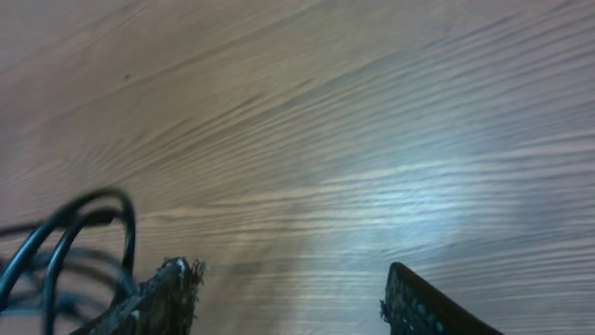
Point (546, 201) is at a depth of 0.231 metres.
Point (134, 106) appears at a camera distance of 0.452 metres.
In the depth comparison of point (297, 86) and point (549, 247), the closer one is point (549, 247).
